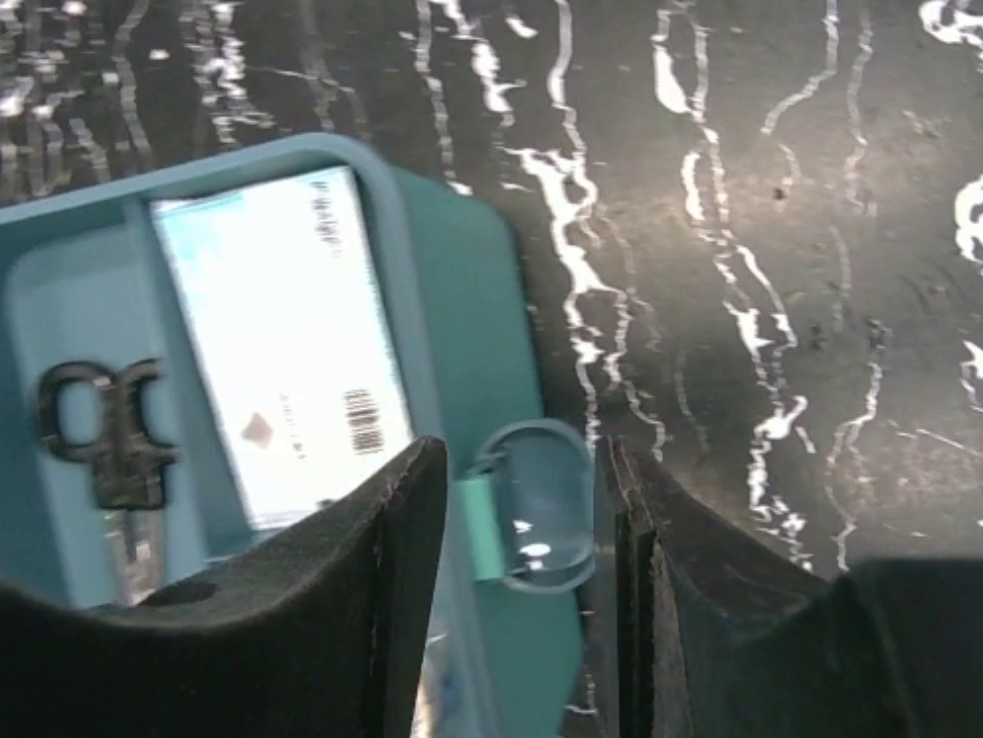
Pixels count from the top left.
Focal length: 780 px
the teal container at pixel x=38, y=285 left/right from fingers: 16 centimeters to the left
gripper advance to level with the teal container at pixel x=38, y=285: 9 centimeters
